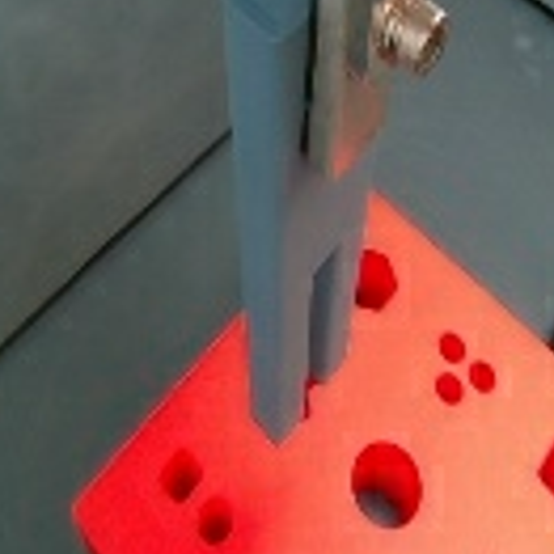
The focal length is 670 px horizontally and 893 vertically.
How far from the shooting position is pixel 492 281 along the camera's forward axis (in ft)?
1.500

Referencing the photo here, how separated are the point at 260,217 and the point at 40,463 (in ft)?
0.937

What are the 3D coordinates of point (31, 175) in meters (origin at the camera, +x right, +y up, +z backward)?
(-0.156, 0.048, -0.414)

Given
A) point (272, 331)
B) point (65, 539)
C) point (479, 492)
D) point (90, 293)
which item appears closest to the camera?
point (272, 331)

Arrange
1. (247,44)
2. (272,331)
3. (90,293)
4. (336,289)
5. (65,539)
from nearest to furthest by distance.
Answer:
(247,44)
(272,331)
(336,289)
(65,539)
(90,293)

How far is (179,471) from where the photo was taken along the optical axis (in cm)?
35.1

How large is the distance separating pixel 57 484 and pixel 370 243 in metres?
0.214

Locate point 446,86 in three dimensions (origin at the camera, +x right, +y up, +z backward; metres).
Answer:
(0.138, 0.117, -0.538)

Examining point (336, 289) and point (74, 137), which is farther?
point (74, 137)

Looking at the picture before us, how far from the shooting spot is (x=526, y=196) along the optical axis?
1.609ft

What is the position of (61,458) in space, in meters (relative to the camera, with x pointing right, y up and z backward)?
(-0.128, -0.081, -0.393)

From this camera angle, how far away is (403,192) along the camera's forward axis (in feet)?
1.605

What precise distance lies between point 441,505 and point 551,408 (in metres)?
0.078

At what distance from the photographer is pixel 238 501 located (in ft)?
1.098

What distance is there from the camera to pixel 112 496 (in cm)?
33.3

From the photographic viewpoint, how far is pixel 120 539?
1.065 feet

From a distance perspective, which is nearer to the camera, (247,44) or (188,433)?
(247,44)

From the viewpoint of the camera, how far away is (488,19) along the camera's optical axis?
57.6 cm

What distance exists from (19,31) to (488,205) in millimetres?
339

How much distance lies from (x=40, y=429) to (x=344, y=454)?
0.185 metres

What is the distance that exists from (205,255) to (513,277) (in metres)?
0.213

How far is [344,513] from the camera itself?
0.334m

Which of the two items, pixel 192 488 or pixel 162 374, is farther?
pixel 162 374
